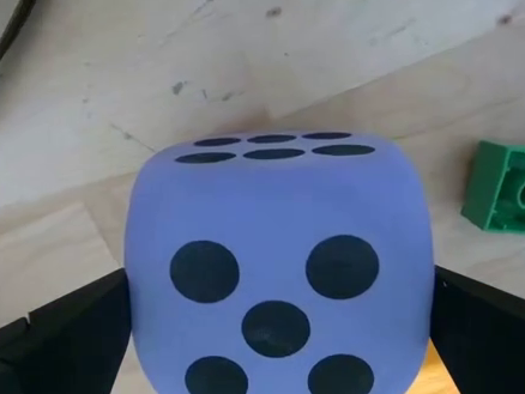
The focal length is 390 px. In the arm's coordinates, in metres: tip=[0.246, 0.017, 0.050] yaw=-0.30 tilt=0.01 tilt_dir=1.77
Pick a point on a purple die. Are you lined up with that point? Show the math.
Purple die: at (279, 256)
Spot straight below the gripper: (275, 278)
Offset right in the image ≈ -0.001 m
Offset up in the image ≈ 0.016 m
Image right, in the arm's axes = (cos(yaw), sin(yaw)) = (cos(-0.30), sin(-0.30)) = (0.955, -0.296)
Image up, in the arm's axes = (-sin(yaw), cos(yaw)) = (0.296, 0.955)
Move = offset right · image right + offset up · image up = -0.001 · (0.955, -0.296) + 0.016 · (0.296, 0.955) = (0.004, 0.016) m
Goal = tip + move = (0.246, 0.017) + (0.004, 0.016) = (0.250, 0.033) m
Distance to move = √(0.004² + 0.016²) = 0.016 m
Lined up (within 0.02 m)? 0.016 < 0.02, so yes
